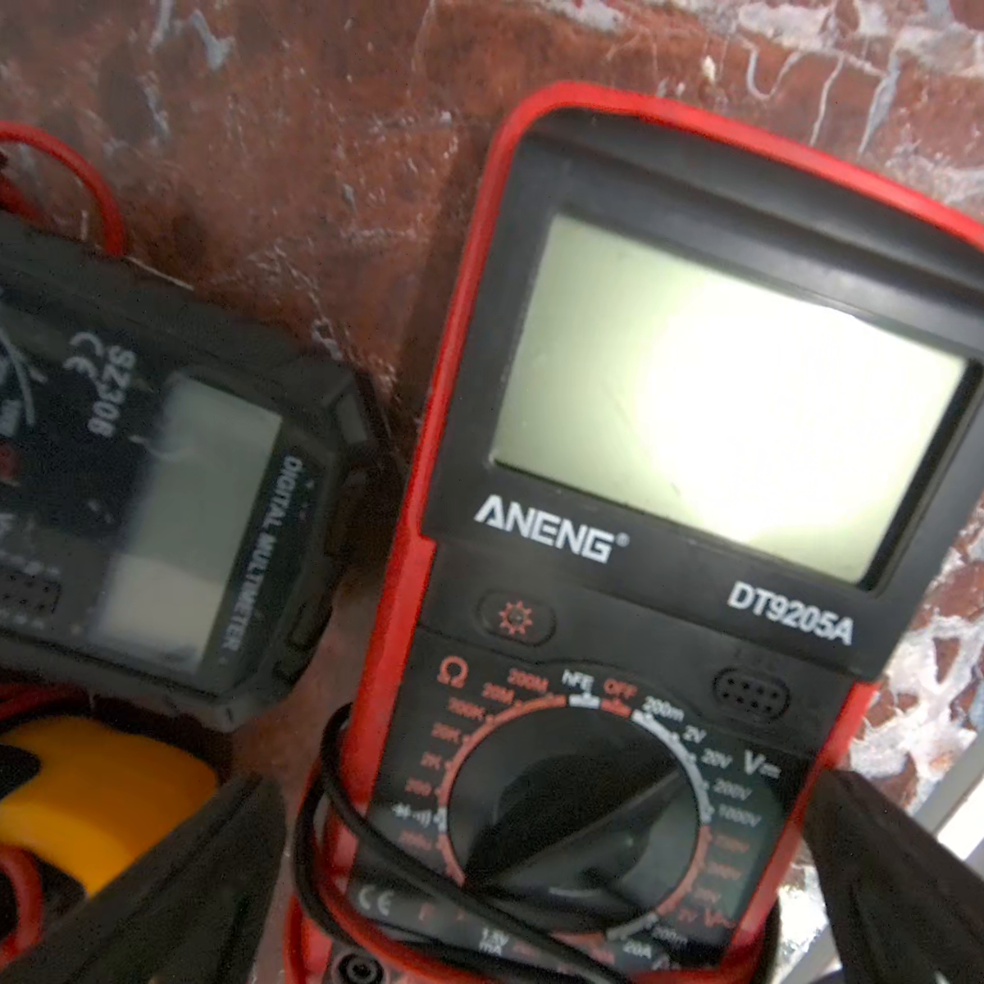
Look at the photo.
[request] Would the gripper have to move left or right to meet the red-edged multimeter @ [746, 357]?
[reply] Right.
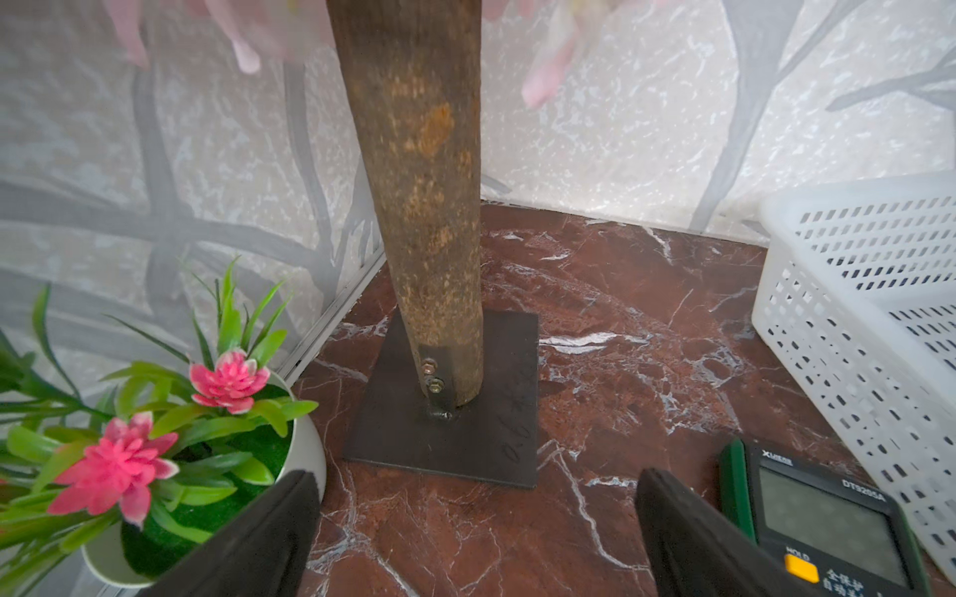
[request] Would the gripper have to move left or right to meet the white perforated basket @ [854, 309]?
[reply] Right.
